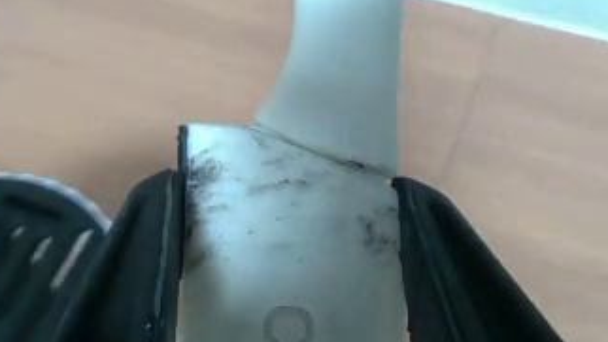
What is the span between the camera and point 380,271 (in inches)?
4.74

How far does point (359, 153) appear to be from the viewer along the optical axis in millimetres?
123

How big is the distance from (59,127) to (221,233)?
498mm

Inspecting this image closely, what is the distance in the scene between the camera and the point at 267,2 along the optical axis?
2.105 ft

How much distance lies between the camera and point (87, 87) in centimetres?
59.5

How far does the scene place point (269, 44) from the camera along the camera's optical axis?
24.63 inches

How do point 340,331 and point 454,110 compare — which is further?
point 454,110

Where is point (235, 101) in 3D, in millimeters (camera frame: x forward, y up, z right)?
(581, 65, -66)

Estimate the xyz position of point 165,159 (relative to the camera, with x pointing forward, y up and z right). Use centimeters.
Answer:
(54.4, 1.0, -12.4)

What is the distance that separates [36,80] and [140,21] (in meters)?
0.126

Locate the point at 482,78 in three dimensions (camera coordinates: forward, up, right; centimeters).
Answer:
(60.2, 8.5, 16.3)

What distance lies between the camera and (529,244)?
1.653 feet

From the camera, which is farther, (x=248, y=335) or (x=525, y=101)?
(x=525, y=101)

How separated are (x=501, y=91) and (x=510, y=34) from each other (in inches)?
2.06

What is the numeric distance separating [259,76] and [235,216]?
1.613 ft

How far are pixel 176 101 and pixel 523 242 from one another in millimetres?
329

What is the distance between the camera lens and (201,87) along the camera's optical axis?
1.956 feet

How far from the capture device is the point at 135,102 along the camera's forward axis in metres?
0.586

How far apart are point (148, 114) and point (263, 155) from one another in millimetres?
478

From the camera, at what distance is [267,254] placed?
11.6cm

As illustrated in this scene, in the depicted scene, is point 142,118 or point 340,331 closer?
point 340,331
